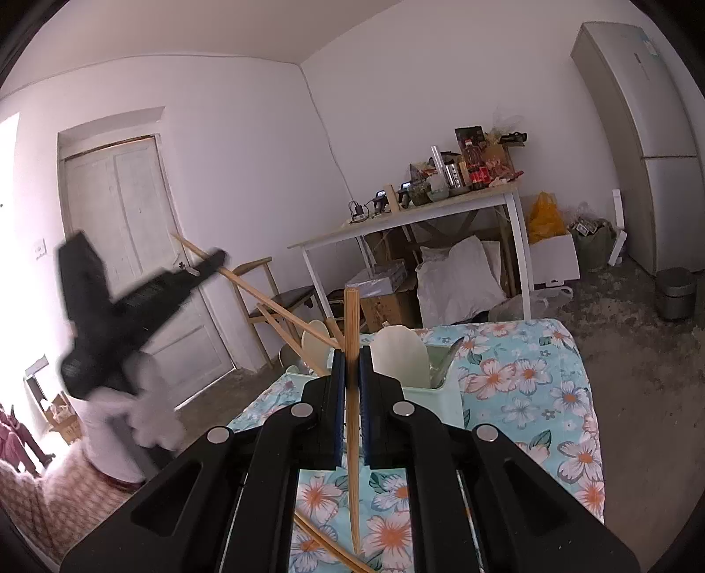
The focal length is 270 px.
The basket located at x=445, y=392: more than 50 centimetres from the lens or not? no
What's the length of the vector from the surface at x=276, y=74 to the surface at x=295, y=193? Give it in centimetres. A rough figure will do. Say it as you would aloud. one hundred forty-three centimetres
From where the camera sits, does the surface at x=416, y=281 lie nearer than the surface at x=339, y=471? no
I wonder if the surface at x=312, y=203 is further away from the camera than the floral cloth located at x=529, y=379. yes
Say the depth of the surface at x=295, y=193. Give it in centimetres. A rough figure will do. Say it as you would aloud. two hundred eighteen centimetres
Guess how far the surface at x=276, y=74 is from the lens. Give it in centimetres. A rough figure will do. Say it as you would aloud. two hundred five centimetres
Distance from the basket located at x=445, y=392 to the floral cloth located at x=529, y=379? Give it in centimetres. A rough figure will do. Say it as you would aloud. nineteen centimetres
